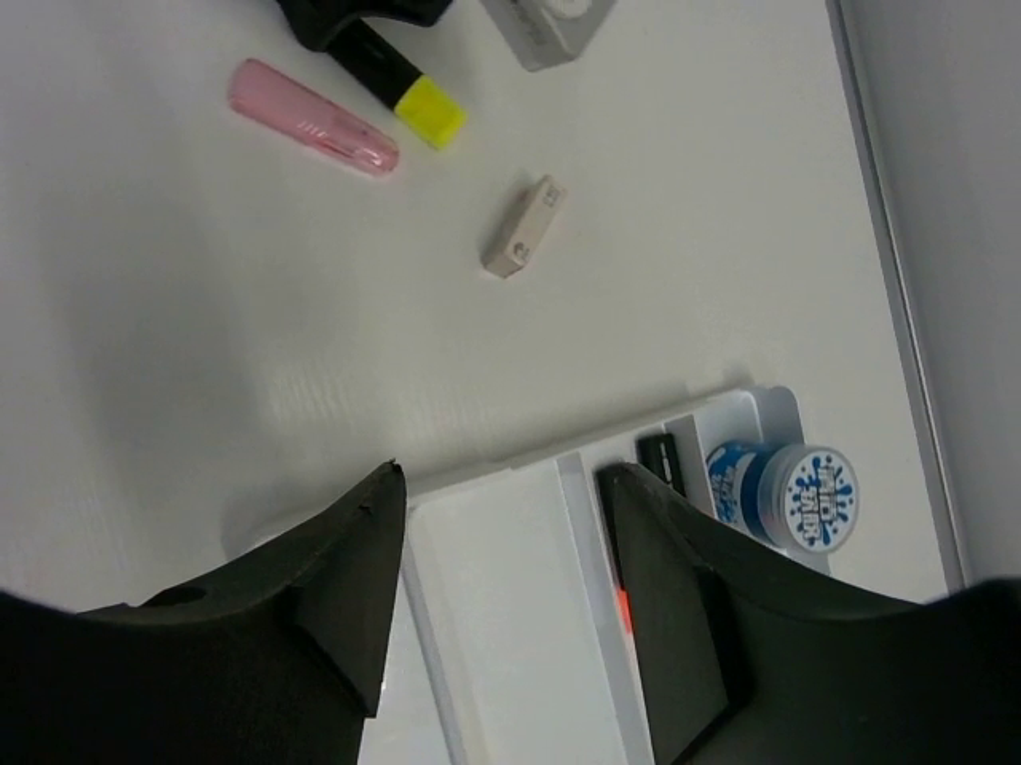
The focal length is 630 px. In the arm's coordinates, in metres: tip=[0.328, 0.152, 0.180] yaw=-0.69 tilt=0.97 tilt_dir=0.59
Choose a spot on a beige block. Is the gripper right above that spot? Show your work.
Beige block: pixel (524, 227)
Spot straight below the gripper: (368, 453)
Error right in the picture ≈ 0.077 m
Error up in the picture ≈ 0.121 m
Picture right, in the arm's axes = (cos(yaw), sin(yaw)) = (cos(-0.69), sin(-0.69)) = (0.771, -0.637)
Picture up, in the arm's axes = (-sin(yaw), cos(yaw)) = (0.637, 0.771)
Move = error right · picture right + error up · picture up = 0.077 · (0.771, -0.637) + 0.121 · (0.637, 0.771) = (0.136, 0.044) m
Target = tip + move = (0.328, 0.152) + (0.136, 0.044) = (0.464, 0.196) m
Distance to move = √(0.136² + 0.044²) = 0.143 m
Lined up (within 0.02 m)? 0.143 ≥ 0.02, so no
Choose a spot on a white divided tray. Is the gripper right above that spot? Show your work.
White divided tray: pixel (495, 638)
Spot straight below the gripper: (368, 453)
Error right in the picture ≈ 0.070 m
Error up in the picture ≈ -0.105 m
Picture right, in the arm's axes = (cos(yaw), sin(yaw)) = (cos(-0.69), sin(-0.69)) = (0.771, -0.637)
Picture up, in the arm's axes = (-sin(yaw), cos(yaw)) = (0.637, 0.771)
Move = error right · picture right + error up · picture up = 0.070 · (0.771, -0.637) + (-0.105) · (0.637, 0.771) = (-0.013, -0.126) m
Target = tip + move = (0.328, 0.152) + (-0.013, -0.126) = (0.315, 0.026) m
Distance to move = √((-0.013)² + (-0.126)²) = 0.127 m
Lined up (within 0.02 m)? 0.127 ≥ 0.02, so no
